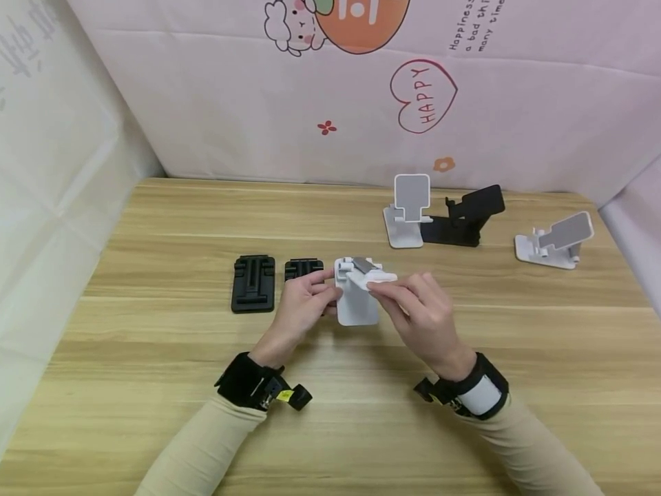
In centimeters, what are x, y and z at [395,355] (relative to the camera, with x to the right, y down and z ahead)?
(10.5, 19.3, 52.6)

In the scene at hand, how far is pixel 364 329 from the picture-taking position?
0.547m

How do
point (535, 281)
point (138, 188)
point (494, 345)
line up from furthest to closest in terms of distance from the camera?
1. point (138, 188)
2. point (535, 281)
3. point (494, 345)

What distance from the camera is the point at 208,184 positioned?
0.724m

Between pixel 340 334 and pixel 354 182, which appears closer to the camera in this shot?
pixel 340 334

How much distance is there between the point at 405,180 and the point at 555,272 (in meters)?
0.356

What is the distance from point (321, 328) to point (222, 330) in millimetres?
158

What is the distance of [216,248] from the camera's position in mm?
620

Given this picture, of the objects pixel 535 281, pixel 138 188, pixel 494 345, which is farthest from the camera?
pixel 138 188

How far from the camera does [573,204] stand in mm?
737

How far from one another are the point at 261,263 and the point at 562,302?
54.7cm

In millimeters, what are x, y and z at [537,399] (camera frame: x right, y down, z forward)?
(309, 251, 484)

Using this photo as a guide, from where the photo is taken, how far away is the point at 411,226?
657 millimetres

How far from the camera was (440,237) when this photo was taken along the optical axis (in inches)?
25.39

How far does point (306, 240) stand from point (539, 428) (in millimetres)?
463

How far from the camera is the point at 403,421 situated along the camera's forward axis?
0.472 m

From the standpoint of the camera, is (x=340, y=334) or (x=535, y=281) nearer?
(x=340, y=334)

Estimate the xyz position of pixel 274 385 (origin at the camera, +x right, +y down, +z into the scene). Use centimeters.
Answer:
(-6.7, 18.3, 39.4)

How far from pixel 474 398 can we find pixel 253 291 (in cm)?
36.0

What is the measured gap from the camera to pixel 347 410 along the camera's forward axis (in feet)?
1.556

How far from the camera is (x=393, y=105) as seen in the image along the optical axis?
0.559m

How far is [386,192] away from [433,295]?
427 mm

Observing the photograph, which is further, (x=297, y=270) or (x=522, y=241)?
(x=522, y=241)
